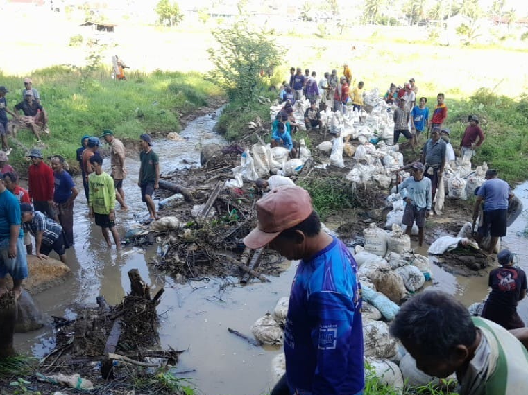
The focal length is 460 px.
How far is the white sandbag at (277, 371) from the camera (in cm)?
437.9
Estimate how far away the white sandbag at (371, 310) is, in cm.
511.3
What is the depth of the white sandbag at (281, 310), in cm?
535.5
